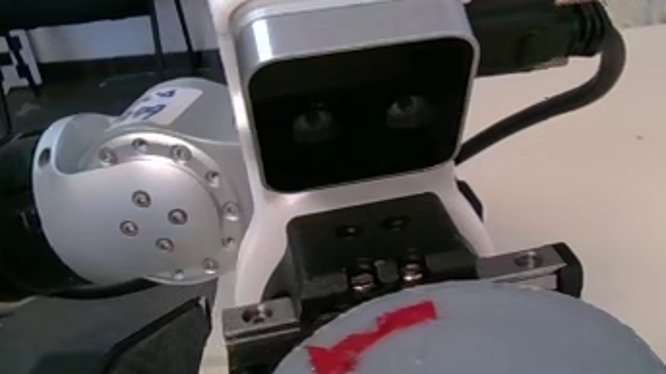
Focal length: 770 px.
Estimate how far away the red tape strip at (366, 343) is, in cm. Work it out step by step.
Physical span: about 1.6 cm
Edges: (311, 367), (436, 313)
Apparent span = sqrt((436 - 311)^2 + (367 - 313)^2) = 136 px
Distance = focal length * physical span / apparent span = 770 * 1.6 / 136 = 9.1 cm
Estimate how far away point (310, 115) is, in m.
0.141
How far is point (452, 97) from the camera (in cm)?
14.6
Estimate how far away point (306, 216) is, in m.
0.167
